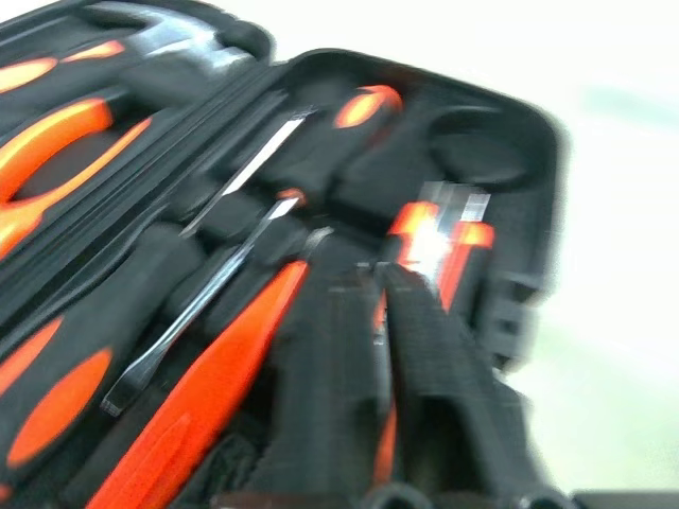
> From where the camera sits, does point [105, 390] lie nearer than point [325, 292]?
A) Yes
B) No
B
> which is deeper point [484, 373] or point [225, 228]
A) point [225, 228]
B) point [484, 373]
A
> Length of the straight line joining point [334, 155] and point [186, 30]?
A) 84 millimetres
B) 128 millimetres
B
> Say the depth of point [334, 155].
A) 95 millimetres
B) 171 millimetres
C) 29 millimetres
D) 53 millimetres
B
